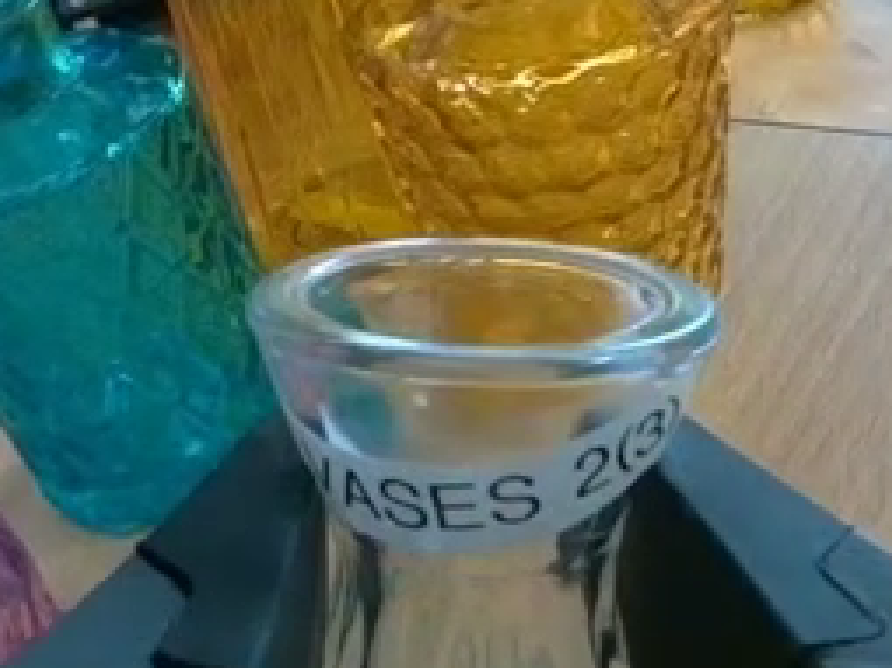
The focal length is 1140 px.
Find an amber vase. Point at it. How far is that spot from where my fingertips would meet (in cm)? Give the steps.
Where the fingertips would meet: pixel (459, 452), depth ≈ 10.9 cm
Amber vase: pixel (543, 36), depth ≈ 19.1 cm
Ahead = object depth - fingertip depth = 19.1 - 10.9 = 8.2 cm
Right of the fingertips ≈ 2.2 cm
Down from the fingertips ≈ -5.6 cm
Total distance = √(ahead² + right² + down²) = √(8.2² + 2.2² + (-5.6)²) = 10.2 cm
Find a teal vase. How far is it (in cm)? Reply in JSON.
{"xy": [43, 194], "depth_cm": 18.6}
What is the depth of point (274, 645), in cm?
6.2
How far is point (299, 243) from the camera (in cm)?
27.3
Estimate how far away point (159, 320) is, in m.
0.207
